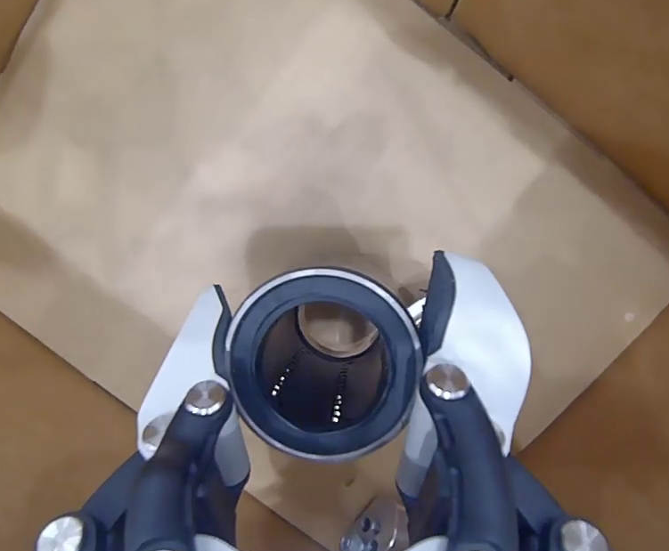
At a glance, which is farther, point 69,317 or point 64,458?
point 69,317

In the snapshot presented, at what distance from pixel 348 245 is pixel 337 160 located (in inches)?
1.33

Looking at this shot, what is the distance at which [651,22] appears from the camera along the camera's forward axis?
9.5 centimetres

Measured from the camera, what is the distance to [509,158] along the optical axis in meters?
0.164

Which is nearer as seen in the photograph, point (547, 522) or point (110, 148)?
point (547, 522)

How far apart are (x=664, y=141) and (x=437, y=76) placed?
8.0 centimetres

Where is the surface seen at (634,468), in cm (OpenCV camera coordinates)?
(10.1, 6.5, 13.4)

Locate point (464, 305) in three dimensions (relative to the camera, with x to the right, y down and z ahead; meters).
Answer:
(0.028, 0.007, 0.093)

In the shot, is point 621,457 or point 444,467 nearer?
point 444,467

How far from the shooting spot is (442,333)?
0.091 m

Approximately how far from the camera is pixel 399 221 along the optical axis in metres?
0.171

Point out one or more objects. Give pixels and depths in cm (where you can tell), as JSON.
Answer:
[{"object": "small metal flange", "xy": [369, 532], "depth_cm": 18.7}, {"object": "dark metal cylinder", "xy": [325, 372]}, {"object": "floor", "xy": [247, 103], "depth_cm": 16.9}]

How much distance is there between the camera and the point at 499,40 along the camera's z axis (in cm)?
15.0

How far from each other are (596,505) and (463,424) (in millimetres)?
101

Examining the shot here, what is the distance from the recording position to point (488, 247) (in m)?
0.170

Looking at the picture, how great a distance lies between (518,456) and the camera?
0.185m

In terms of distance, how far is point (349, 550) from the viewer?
191mm

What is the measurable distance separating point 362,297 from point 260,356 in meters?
0.029
